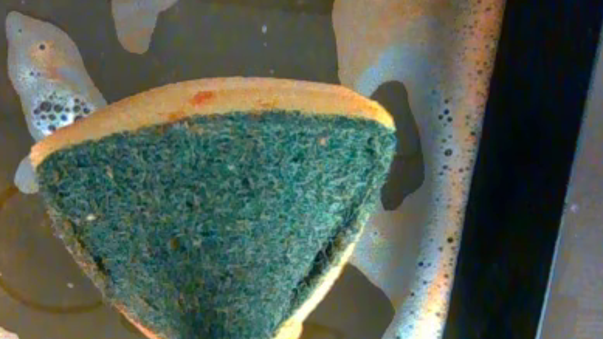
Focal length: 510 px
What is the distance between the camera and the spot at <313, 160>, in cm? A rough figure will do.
8

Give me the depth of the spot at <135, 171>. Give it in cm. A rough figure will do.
7

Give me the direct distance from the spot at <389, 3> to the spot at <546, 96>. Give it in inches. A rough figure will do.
2

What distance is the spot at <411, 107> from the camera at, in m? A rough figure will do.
0.15

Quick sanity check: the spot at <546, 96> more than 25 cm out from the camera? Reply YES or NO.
NO

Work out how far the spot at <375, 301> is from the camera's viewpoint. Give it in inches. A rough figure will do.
6

